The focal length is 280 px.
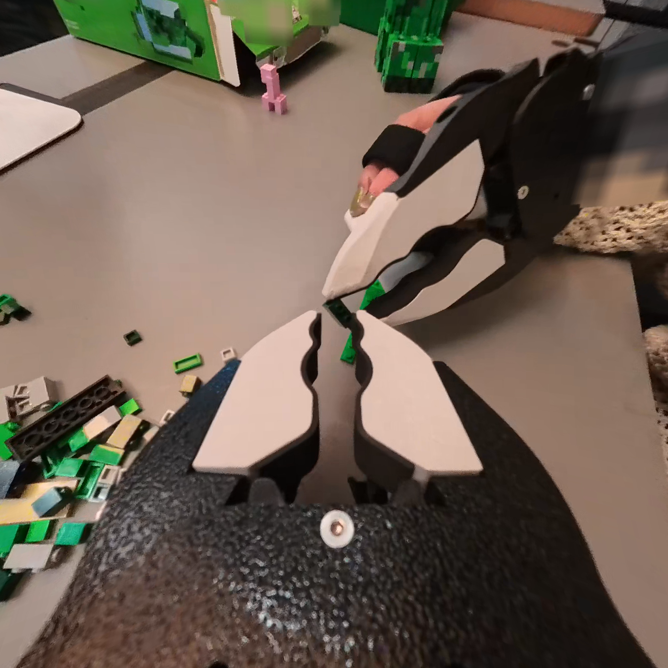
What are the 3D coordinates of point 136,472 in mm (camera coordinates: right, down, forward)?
(-43, 31, 62)

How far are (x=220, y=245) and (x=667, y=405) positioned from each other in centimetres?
35.7

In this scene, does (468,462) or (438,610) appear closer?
(438,610)

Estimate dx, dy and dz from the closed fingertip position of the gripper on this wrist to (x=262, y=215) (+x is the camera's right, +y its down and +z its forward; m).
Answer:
(-0.064, -0.096, 0.103)

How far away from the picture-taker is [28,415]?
0.153 metres

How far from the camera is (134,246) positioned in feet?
0.718

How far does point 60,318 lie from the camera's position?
184mm

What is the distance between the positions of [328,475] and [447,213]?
0.144 metres

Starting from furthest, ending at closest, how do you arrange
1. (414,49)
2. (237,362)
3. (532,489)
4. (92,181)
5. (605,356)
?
(414,49), (92,181), (605,356), (237,362), (532,489)

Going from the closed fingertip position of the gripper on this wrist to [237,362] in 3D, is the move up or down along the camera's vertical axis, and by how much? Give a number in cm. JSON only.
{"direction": "down", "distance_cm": 1.9}

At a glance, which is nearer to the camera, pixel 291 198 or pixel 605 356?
pixel 605 356

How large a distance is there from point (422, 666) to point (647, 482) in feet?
0.686

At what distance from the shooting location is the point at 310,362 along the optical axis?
100 millimetres

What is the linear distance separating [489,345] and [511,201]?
0.316 ft

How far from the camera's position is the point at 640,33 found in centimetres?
12.3

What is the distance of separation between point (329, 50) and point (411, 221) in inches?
20.38

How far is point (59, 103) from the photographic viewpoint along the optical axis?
0.315 m

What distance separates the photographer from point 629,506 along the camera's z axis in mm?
151

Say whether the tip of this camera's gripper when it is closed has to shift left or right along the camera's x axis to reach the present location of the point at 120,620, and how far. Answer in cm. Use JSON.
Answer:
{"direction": "left", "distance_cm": 3.1}

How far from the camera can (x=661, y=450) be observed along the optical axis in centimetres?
16.7

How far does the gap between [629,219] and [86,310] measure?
0.406 m

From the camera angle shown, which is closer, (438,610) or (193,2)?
(438,610)

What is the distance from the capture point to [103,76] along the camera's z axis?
1.158 ft

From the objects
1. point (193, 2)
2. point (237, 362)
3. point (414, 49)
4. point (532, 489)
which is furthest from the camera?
point (414, 49)

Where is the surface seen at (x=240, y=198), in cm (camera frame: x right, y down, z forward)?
(-8.6, -12.4, 25.6)

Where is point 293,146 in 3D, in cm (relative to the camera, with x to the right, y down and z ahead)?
(-4.4, -20.4, 30.5)

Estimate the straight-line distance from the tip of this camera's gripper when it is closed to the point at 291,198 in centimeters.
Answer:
17.0
